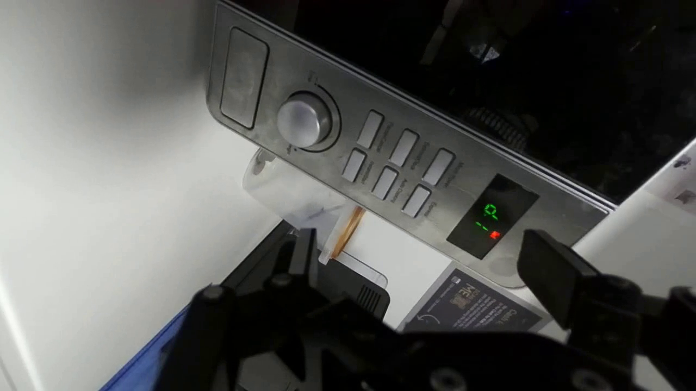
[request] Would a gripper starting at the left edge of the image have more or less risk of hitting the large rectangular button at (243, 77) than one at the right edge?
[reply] More
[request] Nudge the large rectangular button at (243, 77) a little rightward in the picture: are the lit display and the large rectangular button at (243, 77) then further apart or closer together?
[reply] Closer together
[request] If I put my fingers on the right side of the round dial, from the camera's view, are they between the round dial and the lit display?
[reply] Yes
